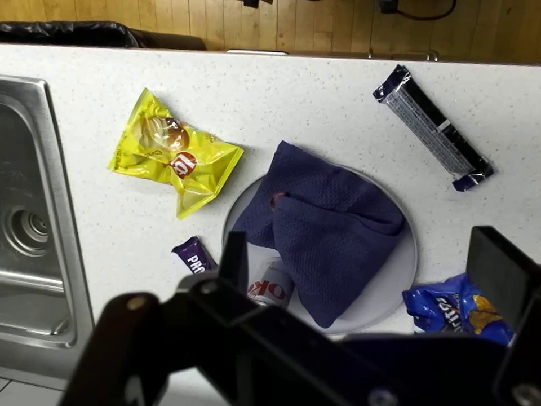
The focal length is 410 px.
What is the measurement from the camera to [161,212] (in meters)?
0.605

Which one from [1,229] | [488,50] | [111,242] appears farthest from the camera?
[488,50]

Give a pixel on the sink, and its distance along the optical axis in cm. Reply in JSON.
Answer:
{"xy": [64, 225], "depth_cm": 65.2}

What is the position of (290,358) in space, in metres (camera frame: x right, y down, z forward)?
(0.004, 0.030, 0.080)

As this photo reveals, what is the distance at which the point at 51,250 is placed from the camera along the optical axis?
33.82 inches

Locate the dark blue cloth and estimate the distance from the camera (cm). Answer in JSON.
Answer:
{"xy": [333, 243], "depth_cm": 52.3}

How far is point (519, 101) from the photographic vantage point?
44.3cm

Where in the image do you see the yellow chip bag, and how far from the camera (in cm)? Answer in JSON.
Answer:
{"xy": [173, 155], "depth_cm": 52.0}

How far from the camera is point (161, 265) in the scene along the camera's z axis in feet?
2.107

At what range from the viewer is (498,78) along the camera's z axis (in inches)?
17.29

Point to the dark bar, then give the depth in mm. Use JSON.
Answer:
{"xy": [439, 125], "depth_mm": 454}

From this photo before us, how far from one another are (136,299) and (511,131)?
1.559 ft

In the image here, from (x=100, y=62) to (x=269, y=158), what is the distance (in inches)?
9.89

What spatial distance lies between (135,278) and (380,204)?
40.2cm

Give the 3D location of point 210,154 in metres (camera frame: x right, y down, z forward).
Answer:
(-0.074, -0.059, 0.508)

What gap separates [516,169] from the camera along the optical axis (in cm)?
47.1

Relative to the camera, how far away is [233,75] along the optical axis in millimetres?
504

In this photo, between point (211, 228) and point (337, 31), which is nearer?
point (211, 228)

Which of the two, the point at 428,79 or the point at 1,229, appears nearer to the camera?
the point at 428,79

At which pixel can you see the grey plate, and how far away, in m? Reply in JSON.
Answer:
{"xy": [389, 282], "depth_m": 0.554}

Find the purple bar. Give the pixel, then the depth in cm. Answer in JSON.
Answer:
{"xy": [193, 255], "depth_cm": 59.5}

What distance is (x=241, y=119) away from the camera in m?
0.523

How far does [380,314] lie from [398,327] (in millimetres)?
42
